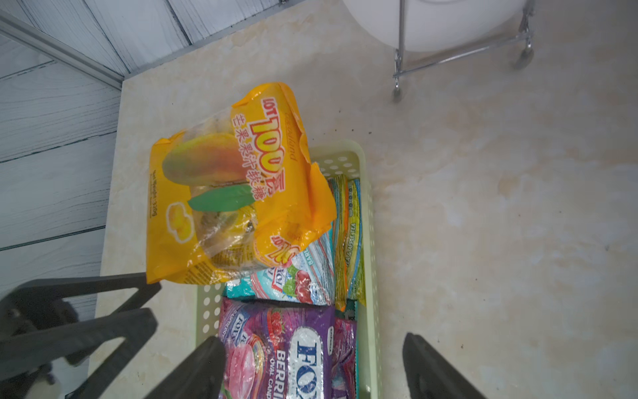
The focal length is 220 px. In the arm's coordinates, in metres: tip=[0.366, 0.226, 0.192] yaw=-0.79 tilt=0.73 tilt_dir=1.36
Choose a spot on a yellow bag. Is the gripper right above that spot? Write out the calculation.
Yellow bag: at (242, 201)
Going straight down, the gripper lands at: (368, 294)
Error right in the image ≈ -0.075 m
Error up in the image ≈ 0.066 m
Image right, in the arm's axes = (cos(yaw), sin(yaw)) = (cos(-0.79), sin(-0.79)) = (0.704, -0.710)
Image up, in the arm's axes = (-sin(yaw), cos(yaw)) = (0.710, 0.704)
Move = error right · image right + error up · image up = -0.075 · (0.704, -0.710) + 0.066 · (0.710, 0.704) = (-0.006, 0.100) m
Goal = tip + move = (0.366, 0.226) + (-0.006, 0.100) = (0.360, 0.326) m
Length of the move = √((-0.006)² + 0.100²) = 0.100 m
Lined up (within 0.02 m)? 0.100 ≥ 0.02, so no
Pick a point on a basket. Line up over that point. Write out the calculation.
Basket: at (340, 158)
Going straight down, the gripper lands at: (368, 294)
Error right in the image ≈ -0.027 m
Error up in the image ≈ 0.114 m
Image right, in the arm's axes = (cos(yaw), sin(yaw)) = (cos(-0.79), sin(-0.79)) = (0.704, -0.710)
Image up, in the arm's axes = (-sin(yaw), cos(yaw)) = (0.710, 0.704)
Move = error right · image right + error up · image up = -0.027 · (0.704, -0.710) + 0.114 · (0.710, 0.704) = (0.062, 0.099) m
Goal = tip + move = (0.366, 0.226) + (0.062, 0.099) = (0.428, 0.325) m
Length of the move = √(0.062² + 0.099²) = 0.117 m
Lined up already (within 0.02 m)? 0.117 ≥ 0.02, so no
